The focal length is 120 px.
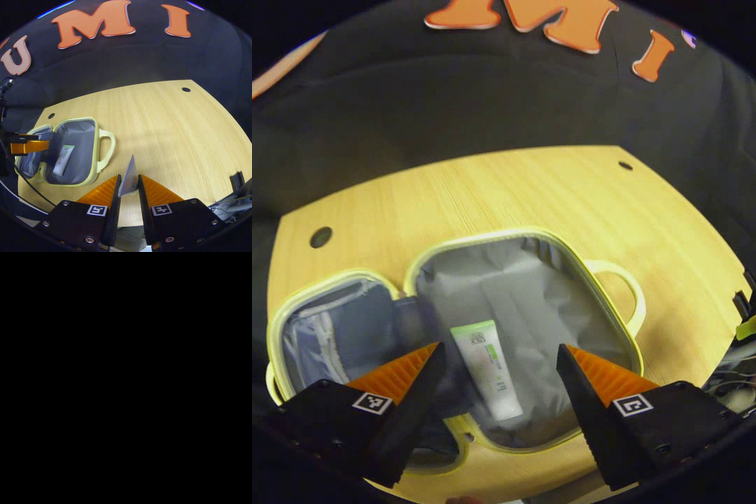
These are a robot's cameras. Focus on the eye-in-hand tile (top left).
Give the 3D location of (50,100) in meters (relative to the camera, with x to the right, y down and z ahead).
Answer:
(-0.518, -0.200, 0.633)

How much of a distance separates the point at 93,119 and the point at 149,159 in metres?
0.257

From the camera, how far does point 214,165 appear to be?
271 millimetres

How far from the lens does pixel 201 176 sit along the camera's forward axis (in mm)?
261

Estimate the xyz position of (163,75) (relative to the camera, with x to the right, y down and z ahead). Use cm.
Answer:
(23.1, -35.7, 60.3)

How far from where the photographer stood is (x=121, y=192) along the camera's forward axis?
91 mm

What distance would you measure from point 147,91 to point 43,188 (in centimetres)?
74.9

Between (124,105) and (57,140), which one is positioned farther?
(124,105)

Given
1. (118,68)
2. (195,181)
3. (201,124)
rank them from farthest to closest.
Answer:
(118,68), (201,124), (195,181)

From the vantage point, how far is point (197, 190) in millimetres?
231

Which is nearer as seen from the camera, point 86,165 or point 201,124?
point 86,165

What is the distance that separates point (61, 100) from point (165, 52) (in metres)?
0.723

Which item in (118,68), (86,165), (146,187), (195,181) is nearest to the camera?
(146,187)

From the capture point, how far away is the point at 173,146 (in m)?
0.362

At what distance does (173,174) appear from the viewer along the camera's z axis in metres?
0.290

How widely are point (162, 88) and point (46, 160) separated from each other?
72.4cm

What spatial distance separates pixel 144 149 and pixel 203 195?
0.912 ft

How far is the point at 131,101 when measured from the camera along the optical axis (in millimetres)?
568

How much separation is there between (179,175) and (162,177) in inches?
2.16

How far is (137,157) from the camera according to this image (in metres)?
0.355

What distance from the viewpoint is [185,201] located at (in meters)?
0.058

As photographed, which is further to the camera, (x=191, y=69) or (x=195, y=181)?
(x=191, y=69)

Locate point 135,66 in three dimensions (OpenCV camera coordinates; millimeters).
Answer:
(51, -371, 530)
